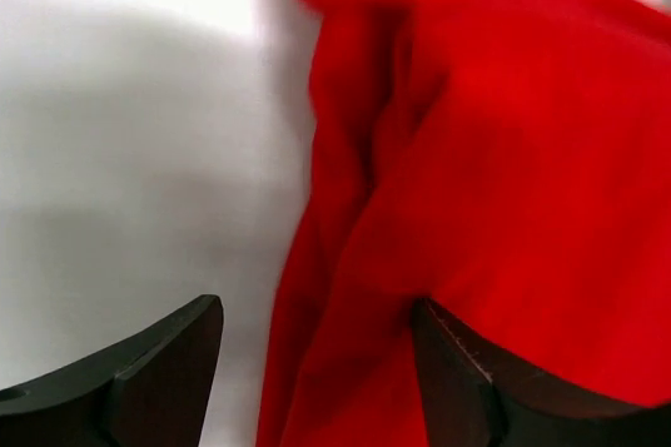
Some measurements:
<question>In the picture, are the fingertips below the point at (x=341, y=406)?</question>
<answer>No.</answer>
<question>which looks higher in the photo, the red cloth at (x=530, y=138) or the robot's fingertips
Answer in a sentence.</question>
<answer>The red cloth at (x=530, y=138) is higher in the photo.</answer>
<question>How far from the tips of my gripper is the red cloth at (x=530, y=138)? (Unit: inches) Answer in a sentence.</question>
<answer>The red cloth lies roughly 3.0in from the fingertips.</answer>
